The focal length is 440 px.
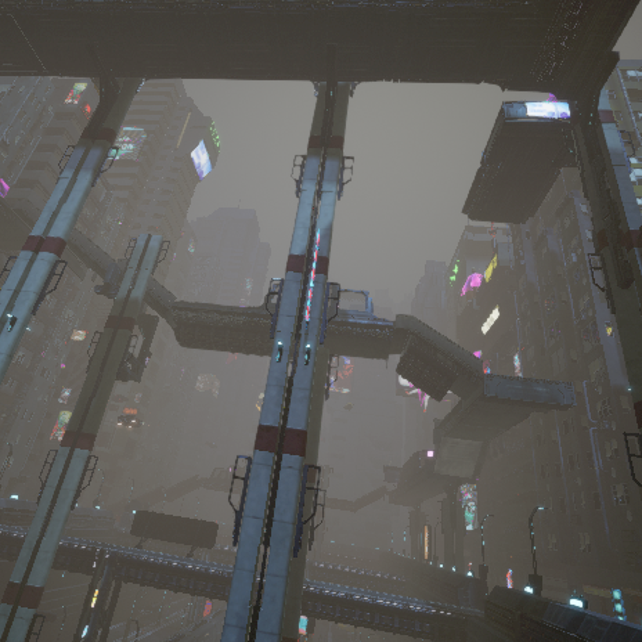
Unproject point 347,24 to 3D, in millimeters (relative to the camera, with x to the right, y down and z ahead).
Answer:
(1493, -17168, 24515)

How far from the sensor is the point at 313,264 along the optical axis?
2158cm

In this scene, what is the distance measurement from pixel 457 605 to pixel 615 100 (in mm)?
47298

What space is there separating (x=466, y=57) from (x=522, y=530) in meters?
51.6

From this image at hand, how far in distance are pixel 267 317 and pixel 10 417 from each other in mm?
40020

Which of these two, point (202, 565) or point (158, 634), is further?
point (158, 634)

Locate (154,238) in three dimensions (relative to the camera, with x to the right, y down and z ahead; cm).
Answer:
(-1465, -731, 3735)

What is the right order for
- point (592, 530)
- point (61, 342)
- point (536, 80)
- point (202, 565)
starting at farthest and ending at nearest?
point (61, 342), point (592, 530), point (202, 565), point (536, 80)

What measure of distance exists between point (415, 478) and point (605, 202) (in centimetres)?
4762

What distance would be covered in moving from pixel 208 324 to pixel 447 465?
32521 mm

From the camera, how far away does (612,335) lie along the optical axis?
3655cm

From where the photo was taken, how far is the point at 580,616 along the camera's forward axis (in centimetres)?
2015

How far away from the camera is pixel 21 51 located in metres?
27.8

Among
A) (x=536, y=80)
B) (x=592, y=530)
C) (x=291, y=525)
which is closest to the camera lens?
(x=291, y=525)

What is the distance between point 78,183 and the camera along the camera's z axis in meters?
26.2

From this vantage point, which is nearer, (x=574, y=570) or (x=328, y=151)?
(x=328, y=151)

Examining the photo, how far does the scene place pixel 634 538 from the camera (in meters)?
30.9

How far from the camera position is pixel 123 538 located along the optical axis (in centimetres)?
6168

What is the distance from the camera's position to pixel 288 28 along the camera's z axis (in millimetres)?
24975

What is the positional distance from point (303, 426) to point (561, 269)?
37582mm

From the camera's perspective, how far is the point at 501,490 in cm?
5890

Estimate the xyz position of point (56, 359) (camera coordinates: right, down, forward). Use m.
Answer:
(-38.96, 5.36, 62.91)
